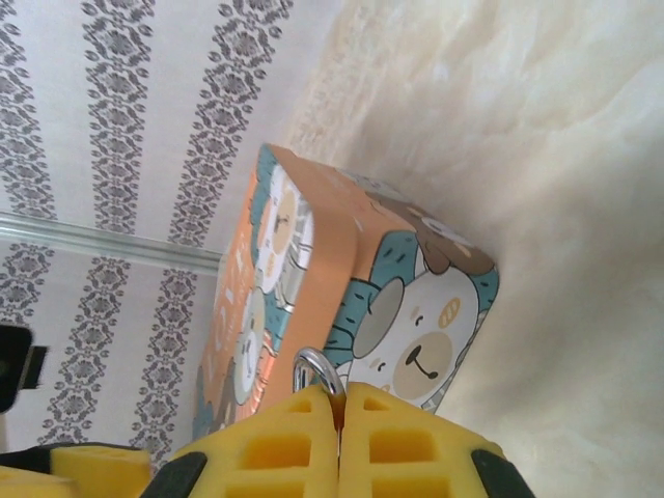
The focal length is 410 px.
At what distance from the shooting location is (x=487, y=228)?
0.503 feet

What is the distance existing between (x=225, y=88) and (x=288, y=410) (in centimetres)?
52.0

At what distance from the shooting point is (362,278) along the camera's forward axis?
123 mm

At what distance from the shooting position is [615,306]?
105 mm

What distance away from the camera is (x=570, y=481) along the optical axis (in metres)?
0.107

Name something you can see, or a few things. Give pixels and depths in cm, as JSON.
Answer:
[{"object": "key", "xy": [309, 354], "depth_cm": 9.2}]

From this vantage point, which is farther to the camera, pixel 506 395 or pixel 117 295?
pixel 117 295

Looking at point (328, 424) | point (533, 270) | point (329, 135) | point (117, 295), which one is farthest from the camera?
point (117, 295)

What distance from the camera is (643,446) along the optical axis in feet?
0.306

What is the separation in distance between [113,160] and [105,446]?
1.818ft

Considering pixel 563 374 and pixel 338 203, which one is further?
pixel 338 203

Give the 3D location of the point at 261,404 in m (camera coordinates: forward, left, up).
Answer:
(0.130, 0.022, -0.048)

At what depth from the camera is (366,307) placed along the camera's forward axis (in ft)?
0.417

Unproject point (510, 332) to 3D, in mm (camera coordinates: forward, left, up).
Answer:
(134, -59, -26)

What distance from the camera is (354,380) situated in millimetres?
137

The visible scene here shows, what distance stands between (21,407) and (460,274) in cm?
79.1

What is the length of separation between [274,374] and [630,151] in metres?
0.119

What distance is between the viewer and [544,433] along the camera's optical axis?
11.6 cm
